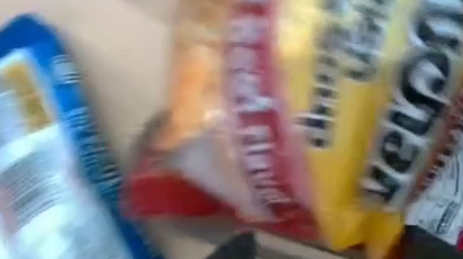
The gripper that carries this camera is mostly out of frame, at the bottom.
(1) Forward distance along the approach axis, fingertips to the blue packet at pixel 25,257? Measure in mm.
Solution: About 70 mm.
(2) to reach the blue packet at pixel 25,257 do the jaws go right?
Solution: No.
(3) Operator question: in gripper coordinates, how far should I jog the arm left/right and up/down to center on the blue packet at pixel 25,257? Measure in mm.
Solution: Left 130 mm, down 45 mm.
